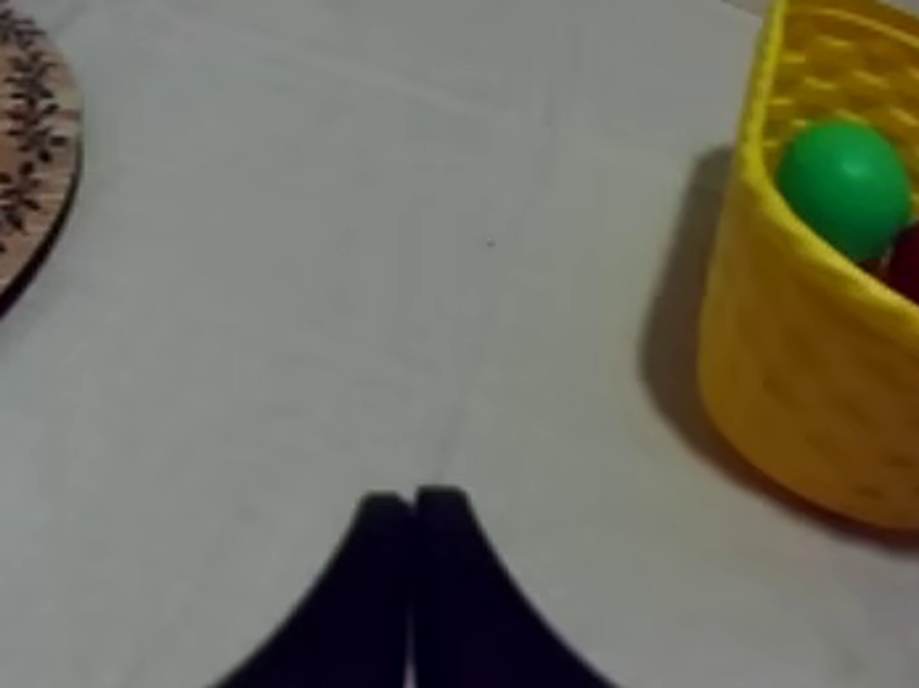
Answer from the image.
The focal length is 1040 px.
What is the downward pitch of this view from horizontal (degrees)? 47 deg
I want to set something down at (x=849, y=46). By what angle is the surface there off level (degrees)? 87 deg
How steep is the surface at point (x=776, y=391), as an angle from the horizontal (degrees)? 79 deg
